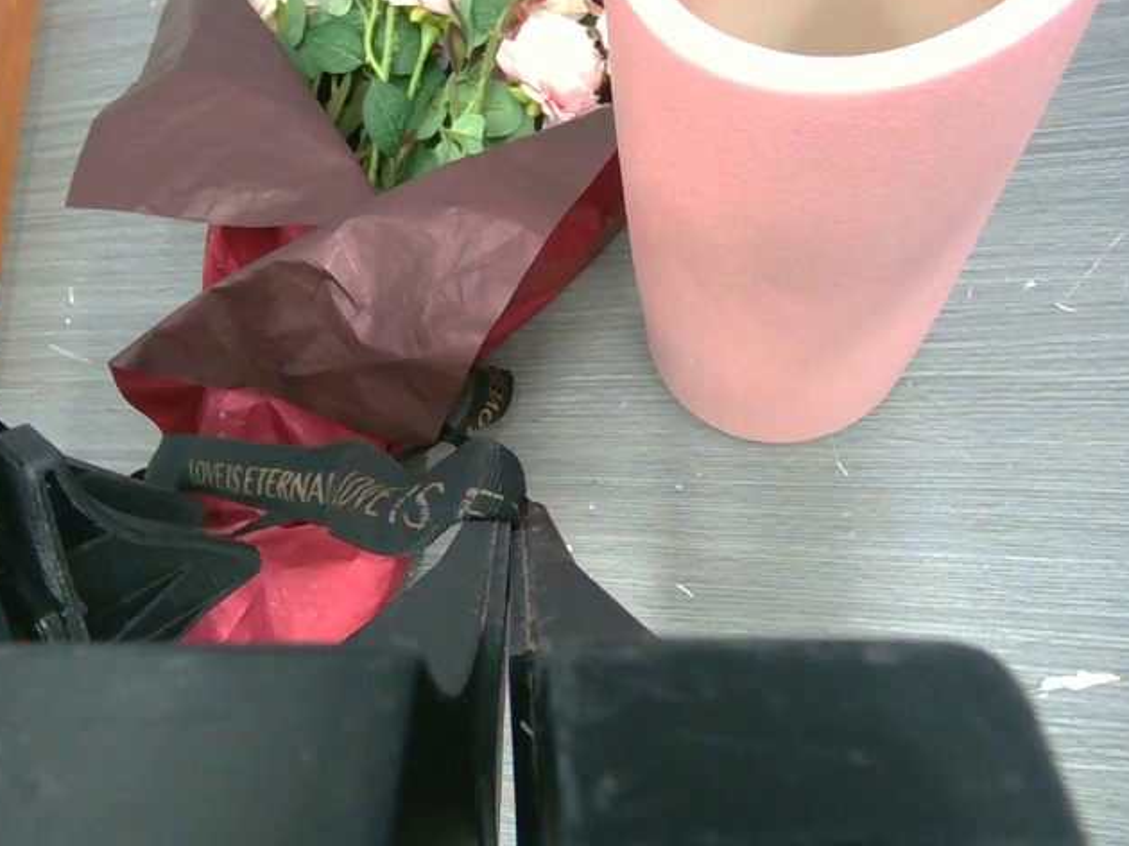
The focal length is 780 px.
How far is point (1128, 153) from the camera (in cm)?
35.8
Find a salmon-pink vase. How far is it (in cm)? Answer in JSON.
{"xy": [830, 106], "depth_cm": 12.4}
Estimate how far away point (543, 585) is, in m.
0.099
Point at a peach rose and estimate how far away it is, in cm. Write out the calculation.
Position in the image: (551, 58)
Endpoints: (528, 94), (590, 34)
Size in the image = √((590 - 528)² + (94 - 34)²) = 86 px
True size ≈ 4.3 cm
Depth = focal length × true size / size in the image = 780 × 4.3 / 86 = 39.0 cm
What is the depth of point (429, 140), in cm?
39.6
